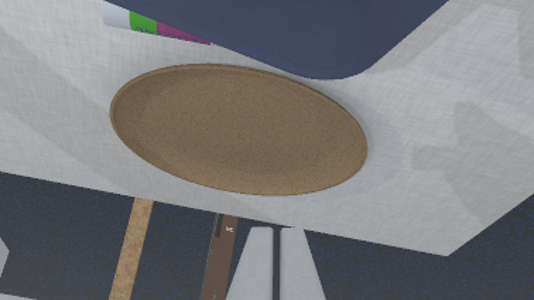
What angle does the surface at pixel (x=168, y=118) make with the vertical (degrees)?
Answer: 90
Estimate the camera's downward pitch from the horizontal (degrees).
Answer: 27
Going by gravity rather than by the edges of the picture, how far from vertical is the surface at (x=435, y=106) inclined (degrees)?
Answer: 90
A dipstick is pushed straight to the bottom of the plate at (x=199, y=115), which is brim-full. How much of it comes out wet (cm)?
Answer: 1.1
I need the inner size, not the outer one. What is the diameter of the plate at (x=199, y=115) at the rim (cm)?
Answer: 20.5
